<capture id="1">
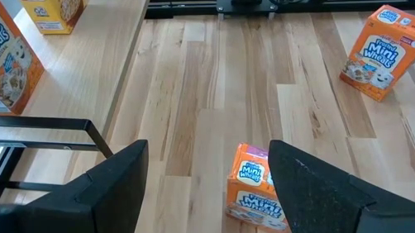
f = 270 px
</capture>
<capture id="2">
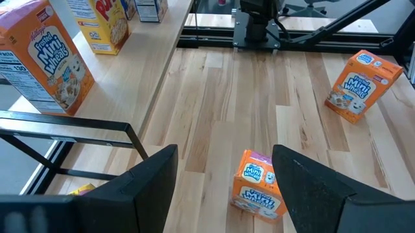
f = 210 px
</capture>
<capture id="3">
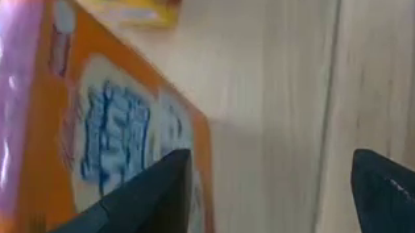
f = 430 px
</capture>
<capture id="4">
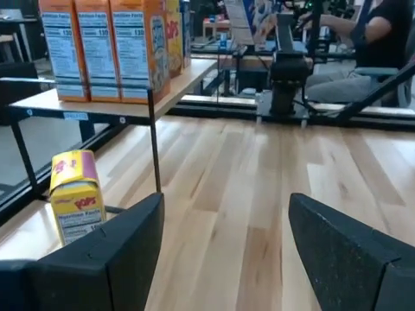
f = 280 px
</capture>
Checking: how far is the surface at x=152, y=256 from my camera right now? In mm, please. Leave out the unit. 88
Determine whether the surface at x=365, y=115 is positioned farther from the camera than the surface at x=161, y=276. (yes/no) Yes
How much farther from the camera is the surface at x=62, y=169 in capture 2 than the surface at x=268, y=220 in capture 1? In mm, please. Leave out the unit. 87
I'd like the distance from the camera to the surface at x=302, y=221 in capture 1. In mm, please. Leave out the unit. 85
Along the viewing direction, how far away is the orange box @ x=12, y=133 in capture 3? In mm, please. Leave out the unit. 101
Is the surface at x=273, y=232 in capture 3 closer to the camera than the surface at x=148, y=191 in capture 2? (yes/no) No
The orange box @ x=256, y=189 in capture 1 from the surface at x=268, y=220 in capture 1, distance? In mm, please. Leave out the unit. 76
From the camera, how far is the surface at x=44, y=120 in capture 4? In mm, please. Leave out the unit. 3160
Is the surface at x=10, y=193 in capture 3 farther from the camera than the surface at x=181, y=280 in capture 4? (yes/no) No
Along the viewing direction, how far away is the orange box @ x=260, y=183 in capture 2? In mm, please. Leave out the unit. 240
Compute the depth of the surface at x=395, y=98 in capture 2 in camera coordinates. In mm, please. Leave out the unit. 464
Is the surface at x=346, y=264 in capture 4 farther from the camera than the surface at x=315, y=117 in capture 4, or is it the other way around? surface at x=315, y=117 in capture 4
